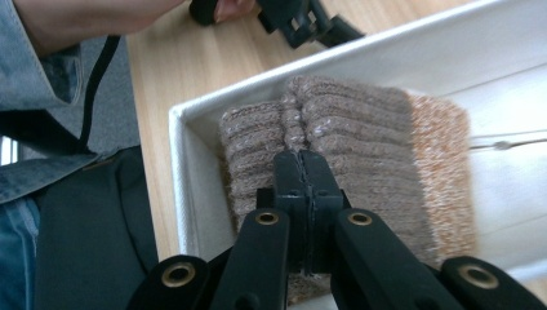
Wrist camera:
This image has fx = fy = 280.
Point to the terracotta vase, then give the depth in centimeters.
I don't see the terracotta vase anywhere in the frame.
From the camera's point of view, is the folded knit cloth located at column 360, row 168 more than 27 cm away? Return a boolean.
false
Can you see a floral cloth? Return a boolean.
false
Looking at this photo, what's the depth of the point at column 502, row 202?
18.3 cm
